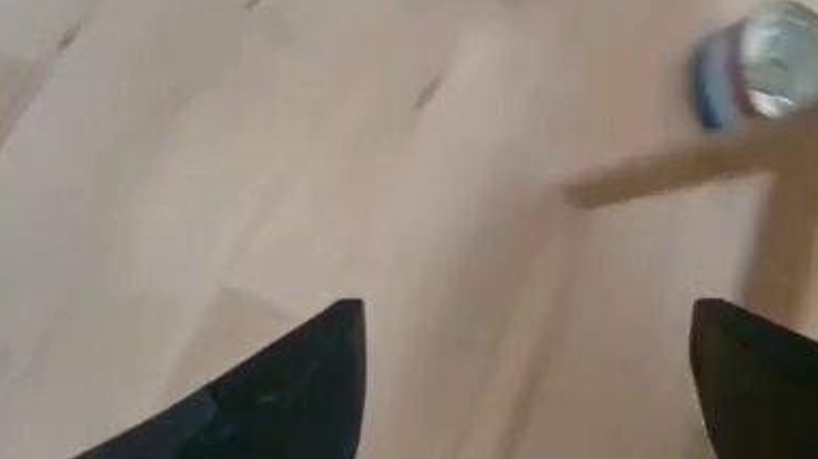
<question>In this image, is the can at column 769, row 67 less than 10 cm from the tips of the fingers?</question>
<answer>Nope</answer>
